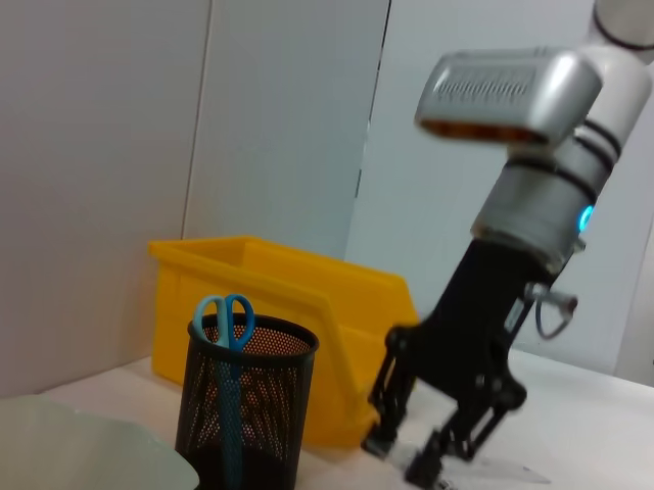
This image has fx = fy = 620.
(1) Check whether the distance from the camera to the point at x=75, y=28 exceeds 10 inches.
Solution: Yep
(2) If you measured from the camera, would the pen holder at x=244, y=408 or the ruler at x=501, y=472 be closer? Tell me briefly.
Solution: The pen holder sits closer.
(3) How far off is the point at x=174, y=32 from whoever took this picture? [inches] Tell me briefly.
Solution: Around 21.3 inches.
